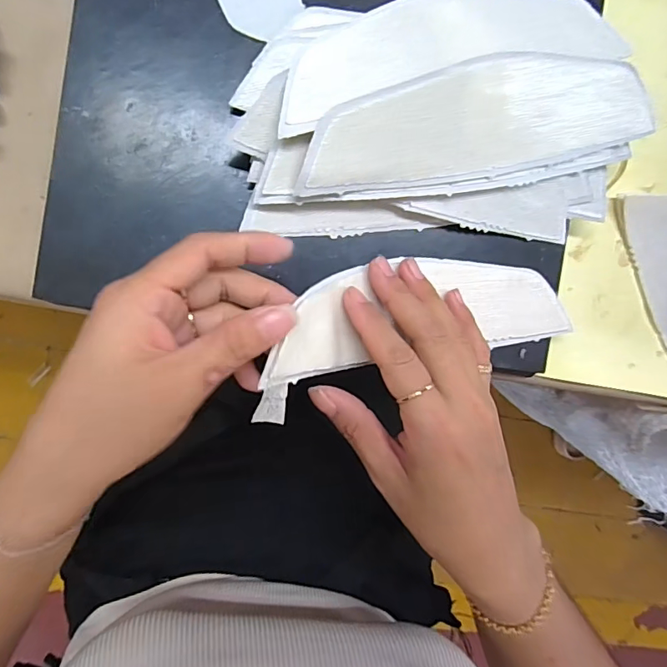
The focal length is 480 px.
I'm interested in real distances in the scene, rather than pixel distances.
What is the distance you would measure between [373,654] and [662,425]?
0.885 feet

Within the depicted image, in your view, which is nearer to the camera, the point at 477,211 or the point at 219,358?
the point at 219,358

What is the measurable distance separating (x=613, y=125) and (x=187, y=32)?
9.37 inches

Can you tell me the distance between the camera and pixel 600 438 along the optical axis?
0.54 meters

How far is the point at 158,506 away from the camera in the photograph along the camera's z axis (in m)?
0.39

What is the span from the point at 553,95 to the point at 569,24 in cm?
4.4

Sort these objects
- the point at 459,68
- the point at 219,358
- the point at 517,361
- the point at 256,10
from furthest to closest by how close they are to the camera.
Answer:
the point at 517,361, the point at 256,10, the point at 459,68, the point at 219,358

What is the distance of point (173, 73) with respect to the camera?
0.25 meters

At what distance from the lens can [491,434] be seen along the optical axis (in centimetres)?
24.4

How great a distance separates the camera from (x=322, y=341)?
24.0 cm

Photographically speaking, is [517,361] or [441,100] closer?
[441,100]

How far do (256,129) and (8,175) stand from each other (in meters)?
0.15

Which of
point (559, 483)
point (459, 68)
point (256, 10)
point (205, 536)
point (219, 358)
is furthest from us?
point (559, 483)

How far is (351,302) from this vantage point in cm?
24.7

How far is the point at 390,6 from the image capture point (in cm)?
23.3

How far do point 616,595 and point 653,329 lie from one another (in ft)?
3.95

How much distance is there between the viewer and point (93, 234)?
9.90 inches

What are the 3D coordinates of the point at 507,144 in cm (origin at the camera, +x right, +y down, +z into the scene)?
(9.0, -9.9, 25.2)

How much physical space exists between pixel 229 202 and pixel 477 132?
136mm

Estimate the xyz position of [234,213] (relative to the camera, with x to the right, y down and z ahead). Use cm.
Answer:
(-5.6, -6.8, 26.2)

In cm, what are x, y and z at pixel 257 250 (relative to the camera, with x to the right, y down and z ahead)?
(-3.5, -3.8, 21.2)

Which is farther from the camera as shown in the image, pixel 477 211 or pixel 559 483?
pixel 559 483

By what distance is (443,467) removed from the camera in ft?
0.77
